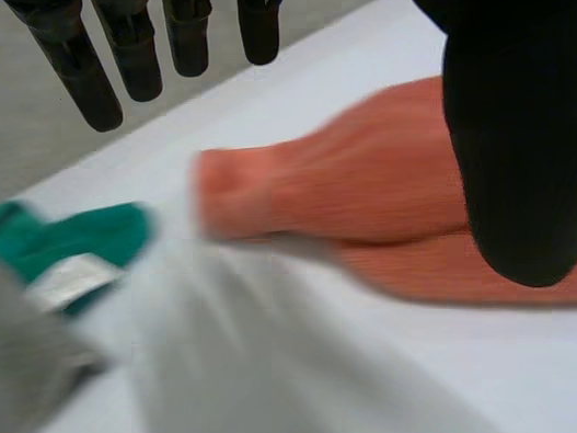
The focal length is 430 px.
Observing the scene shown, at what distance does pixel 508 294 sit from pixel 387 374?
6.3 cm

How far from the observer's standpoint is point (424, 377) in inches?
6.72

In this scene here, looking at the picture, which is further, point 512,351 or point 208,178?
point 208,178

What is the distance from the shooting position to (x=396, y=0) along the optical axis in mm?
722

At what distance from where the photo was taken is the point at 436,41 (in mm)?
519

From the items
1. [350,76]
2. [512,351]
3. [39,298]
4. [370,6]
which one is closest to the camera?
[512,351]

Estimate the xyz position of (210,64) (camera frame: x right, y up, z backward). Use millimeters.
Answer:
(-121, 236, -667)

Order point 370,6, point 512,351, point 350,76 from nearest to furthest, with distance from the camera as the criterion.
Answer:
point 512,351
point 350,76
point 370,6

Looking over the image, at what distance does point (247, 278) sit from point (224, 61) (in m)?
0.51

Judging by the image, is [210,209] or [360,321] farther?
[210,209]

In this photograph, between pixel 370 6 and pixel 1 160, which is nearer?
pixel 1 160

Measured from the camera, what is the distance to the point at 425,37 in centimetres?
53.9

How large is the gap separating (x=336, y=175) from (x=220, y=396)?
0.12 m

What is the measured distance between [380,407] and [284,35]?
66.4 centimetres

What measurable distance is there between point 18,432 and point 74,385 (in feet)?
0.10

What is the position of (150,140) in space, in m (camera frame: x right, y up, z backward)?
(-0.181, 0.099, -0.559)

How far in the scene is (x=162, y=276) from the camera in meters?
0.28

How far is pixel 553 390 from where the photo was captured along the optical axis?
0.499 feet

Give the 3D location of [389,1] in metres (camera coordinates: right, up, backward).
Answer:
(0.169, 0.361, -0.732)

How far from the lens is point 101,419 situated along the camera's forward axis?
0.658ft

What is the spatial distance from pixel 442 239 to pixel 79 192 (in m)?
0.43

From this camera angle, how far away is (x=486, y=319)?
0.603ft

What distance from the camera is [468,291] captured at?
0.628ft
